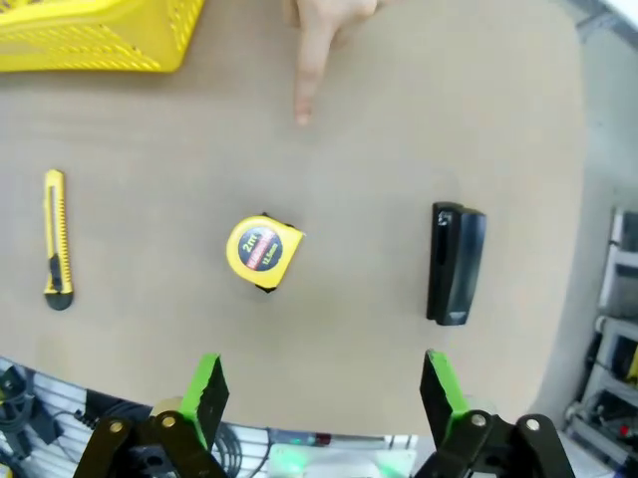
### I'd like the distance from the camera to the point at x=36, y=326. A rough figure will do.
31 cm

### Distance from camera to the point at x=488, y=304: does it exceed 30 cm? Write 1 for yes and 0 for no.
1

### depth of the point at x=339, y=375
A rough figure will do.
35 cm

